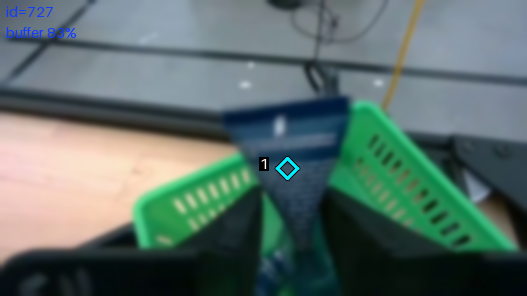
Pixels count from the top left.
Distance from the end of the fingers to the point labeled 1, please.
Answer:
3.0 centimeters
